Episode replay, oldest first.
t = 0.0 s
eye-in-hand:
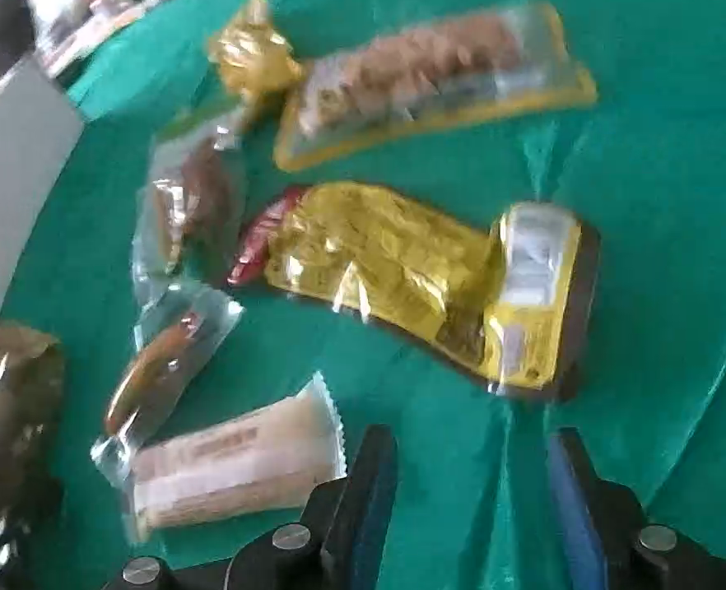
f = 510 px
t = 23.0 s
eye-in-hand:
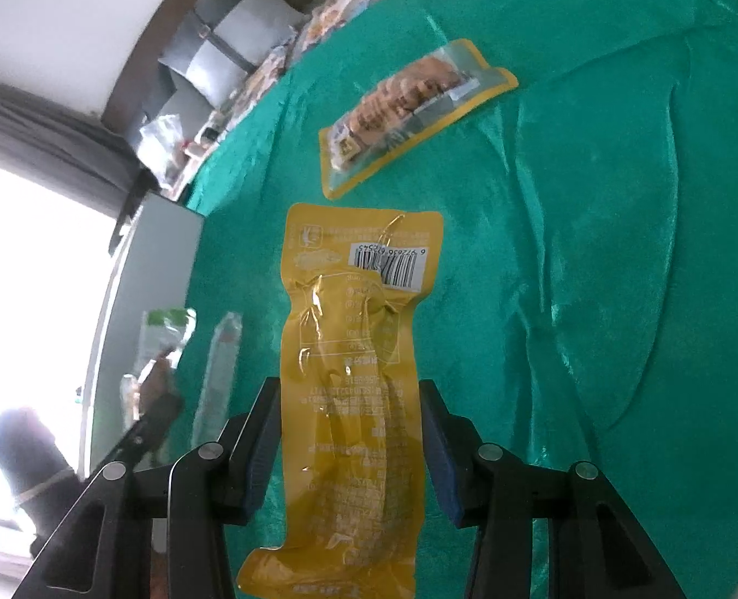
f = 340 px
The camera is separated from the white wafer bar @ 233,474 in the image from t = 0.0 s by 16.1cm.
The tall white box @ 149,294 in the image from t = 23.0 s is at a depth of 36.3cm.
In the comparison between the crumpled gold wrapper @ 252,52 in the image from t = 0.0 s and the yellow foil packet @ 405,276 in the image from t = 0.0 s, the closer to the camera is the yellow foil packet.
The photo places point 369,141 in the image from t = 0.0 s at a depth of 22.9cm.
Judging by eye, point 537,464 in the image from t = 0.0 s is 13.9cm from the camera.
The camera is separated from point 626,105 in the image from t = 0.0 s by 18.8cm.
